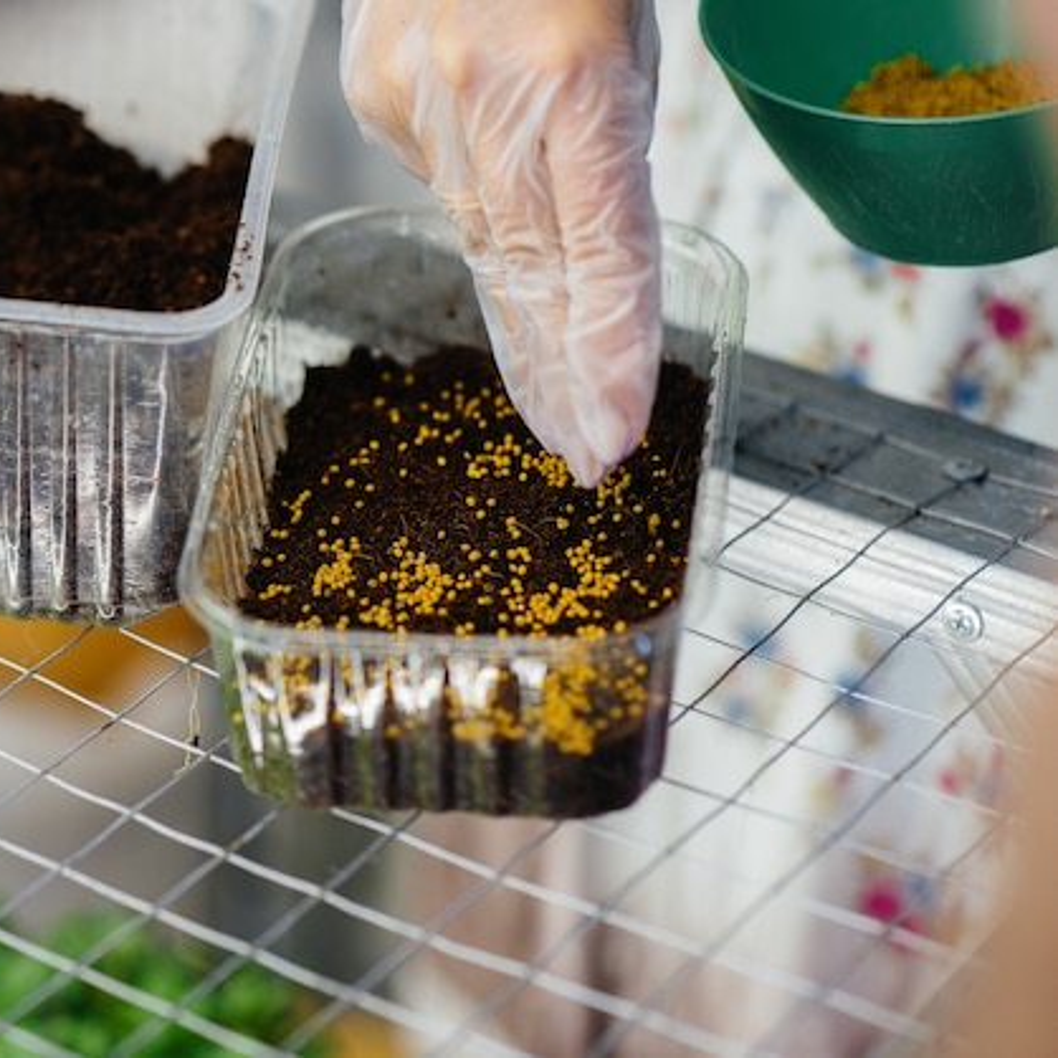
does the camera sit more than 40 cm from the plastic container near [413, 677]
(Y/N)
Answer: Y.
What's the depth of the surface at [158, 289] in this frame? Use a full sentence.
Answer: Relative to the camera, the surface at [158, 289] sits at a depth of 69.7 cm.
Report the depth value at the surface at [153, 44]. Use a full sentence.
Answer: The camera depth at the surface at [153, 44] is 76.9 cm.
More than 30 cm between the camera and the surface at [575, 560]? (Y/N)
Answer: Y.
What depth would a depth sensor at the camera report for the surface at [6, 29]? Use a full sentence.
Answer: The camera's distance to the surface at [6, 29] comes out to 77.0 cm.
